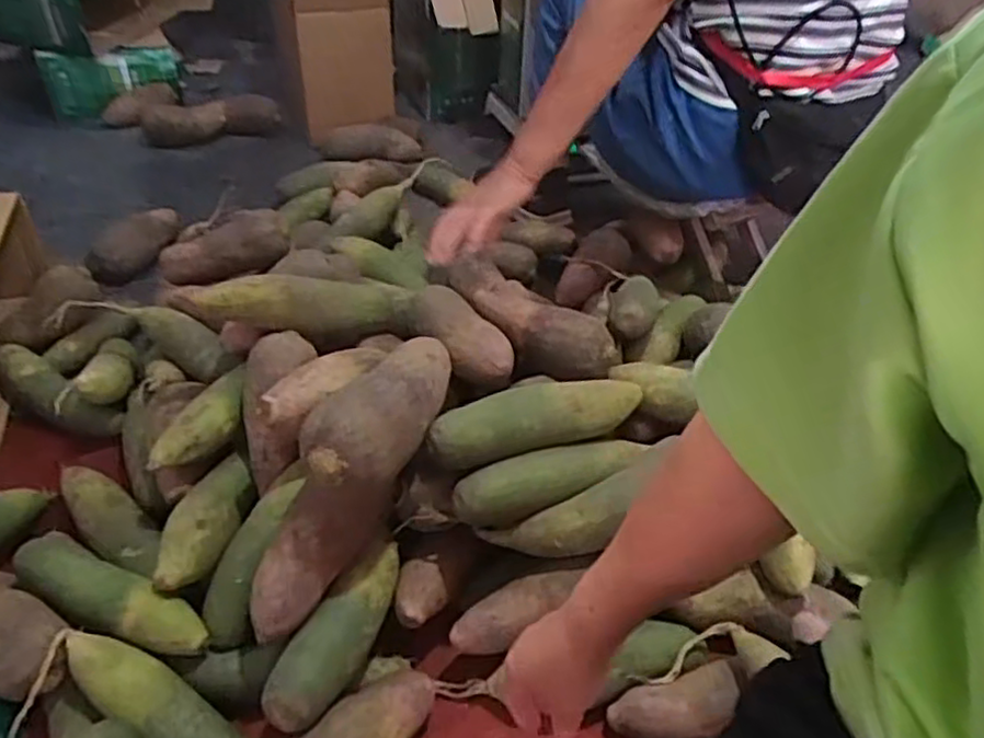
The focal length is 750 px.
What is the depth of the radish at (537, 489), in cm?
67.8
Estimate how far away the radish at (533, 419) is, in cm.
69.0
